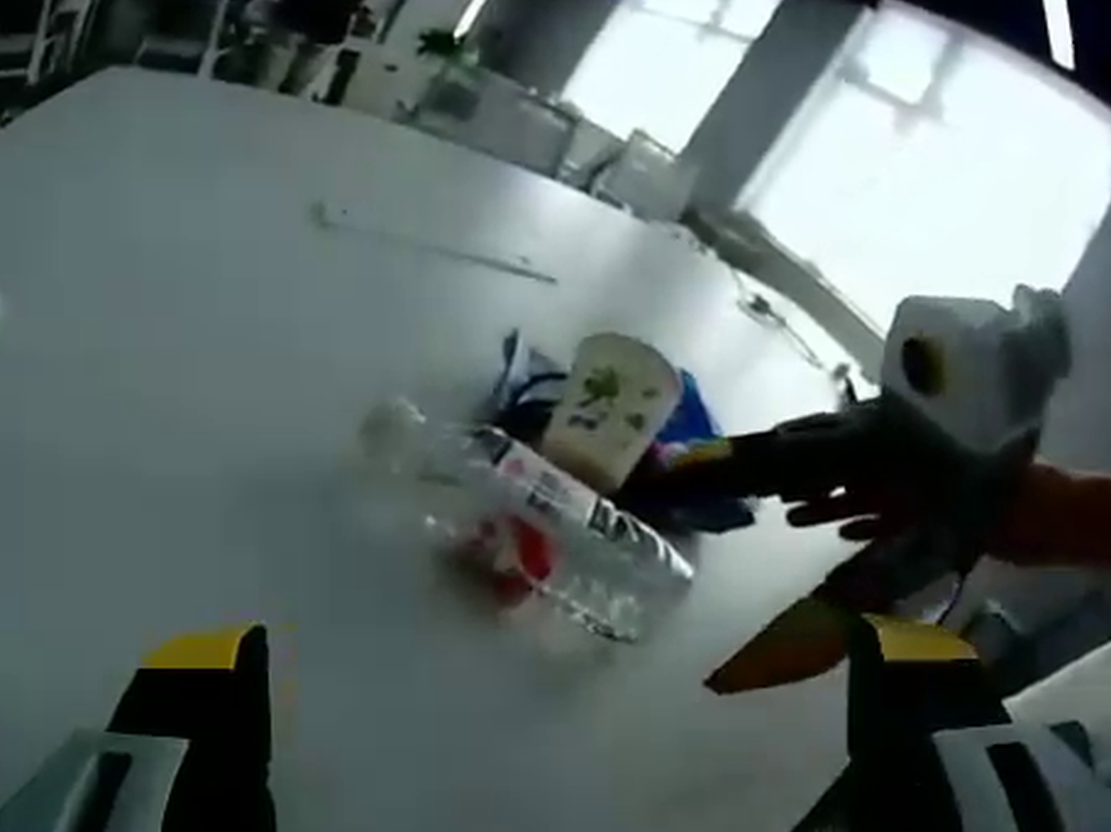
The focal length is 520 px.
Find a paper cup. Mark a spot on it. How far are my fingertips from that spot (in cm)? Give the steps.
Where the fingertips would meet: at (535, 611), depth ≈ 12.4 cm
Paper cup: at (621, 396), depth ≈ 29.4 cm
Forward = object depth − fingertip depth = 29.4 − 12.4 = 17.0 cm
Right of the fingertips ≈ 4.6 cm
Down from the fingertips ≈ -5.9 cm
Distance = √(forward² + right² + down²) = √(17.0² + 4.6² + (-5.9)²) = 18.6 cm
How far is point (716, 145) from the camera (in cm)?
276.1
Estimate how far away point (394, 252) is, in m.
0.462
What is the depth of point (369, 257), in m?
0.432
